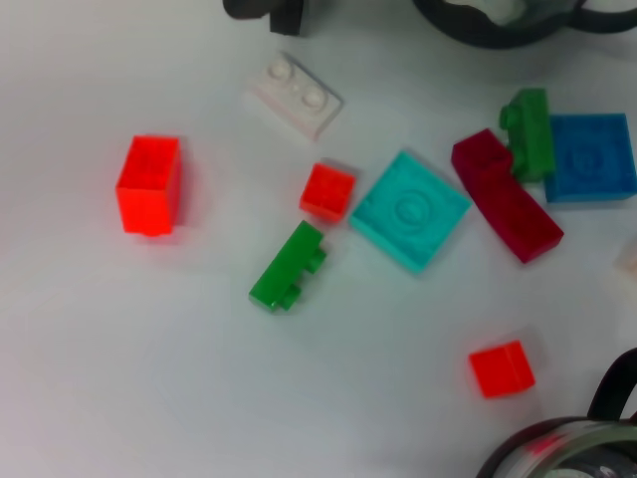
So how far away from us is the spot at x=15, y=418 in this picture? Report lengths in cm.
19.2 centimetres

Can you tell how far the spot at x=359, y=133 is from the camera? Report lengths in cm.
22.4 centimetres

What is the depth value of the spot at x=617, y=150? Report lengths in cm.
22.1 centimetres

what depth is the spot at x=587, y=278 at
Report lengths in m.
0.220 metres

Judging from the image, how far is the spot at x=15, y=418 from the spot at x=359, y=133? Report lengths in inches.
5.9 inches

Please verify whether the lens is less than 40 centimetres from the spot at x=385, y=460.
Yes

